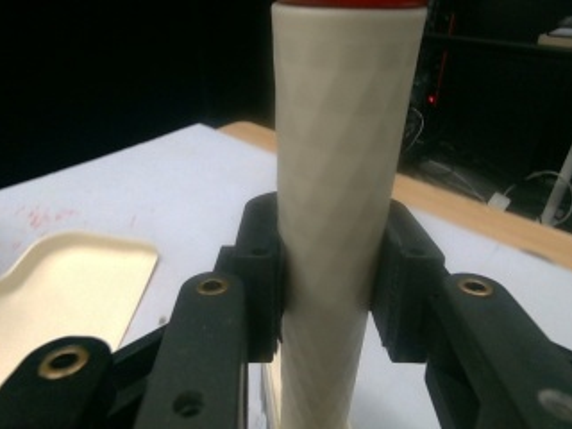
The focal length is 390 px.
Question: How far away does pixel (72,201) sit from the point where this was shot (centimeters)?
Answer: Roughly 48.1 cm.

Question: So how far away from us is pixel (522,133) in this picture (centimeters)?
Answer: Close to 158.8 cm.

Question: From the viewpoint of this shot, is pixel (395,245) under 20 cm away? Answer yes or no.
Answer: Yes.

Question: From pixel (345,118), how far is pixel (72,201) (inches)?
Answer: Somewhere around 19.6 in.

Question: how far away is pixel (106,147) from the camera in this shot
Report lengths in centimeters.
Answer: It's 124.9 cm away.

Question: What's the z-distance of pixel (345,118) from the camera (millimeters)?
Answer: 66 mm or so.

